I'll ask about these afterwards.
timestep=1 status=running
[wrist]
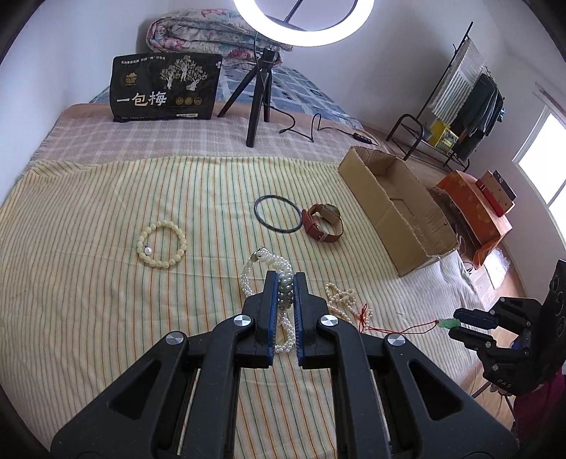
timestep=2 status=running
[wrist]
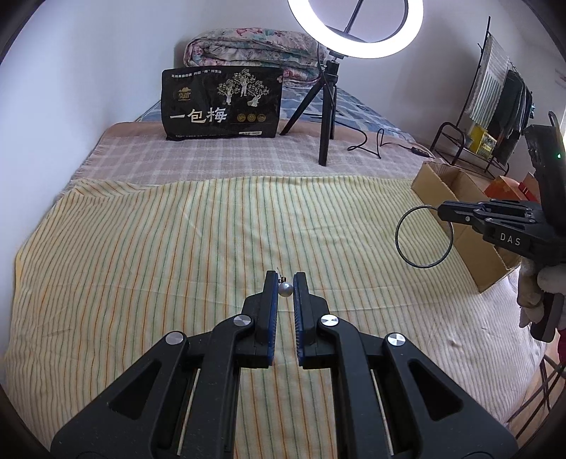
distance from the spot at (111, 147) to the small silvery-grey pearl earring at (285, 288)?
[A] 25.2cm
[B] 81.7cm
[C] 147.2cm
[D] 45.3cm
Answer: [D]
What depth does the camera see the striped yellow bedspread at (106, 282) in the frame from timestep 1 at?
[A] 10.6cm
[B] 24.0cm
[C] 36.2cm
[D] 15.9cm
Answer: [D]
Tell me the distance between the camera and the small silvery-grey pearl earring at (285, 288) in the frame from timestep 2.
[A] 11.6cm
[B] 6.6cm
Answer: [A]
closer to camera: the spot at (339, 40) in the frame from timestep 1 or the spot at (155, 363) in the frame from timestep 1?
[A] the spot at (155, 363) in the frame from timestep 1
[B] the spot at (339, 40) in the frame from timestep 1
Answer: [A]
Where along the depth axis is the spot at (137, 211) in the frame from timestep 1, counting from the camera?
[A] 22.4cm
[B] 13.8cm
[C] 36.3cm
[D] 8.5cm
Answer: [A]
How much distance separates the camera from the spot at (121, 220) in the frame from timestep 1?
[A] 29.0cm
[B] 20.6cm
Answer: [B]
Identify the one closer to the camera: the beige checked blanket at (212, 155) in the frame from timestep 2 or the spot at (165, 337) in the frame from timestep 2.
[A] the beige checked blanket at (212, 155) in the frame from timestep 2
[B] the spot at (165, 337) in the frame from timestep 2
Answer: [B]
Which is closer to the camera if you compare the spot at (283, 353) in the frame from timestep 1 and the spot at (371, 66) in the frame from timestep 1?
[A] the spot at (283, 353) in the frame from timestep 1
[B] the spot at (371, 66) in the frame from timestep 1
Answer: [A]
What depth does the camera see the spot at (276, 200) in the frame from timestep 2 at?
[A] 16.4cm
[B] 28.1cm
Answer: [B]
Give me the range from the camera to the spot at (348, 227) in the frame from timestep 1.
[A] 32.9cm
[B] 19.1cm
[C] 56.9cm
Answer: [A]
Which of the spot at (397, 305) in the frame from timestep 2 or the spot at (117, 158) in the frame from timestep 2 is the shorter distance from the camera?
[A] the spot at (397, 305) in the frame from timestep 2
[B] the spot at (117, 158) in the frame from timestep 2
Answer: [A]
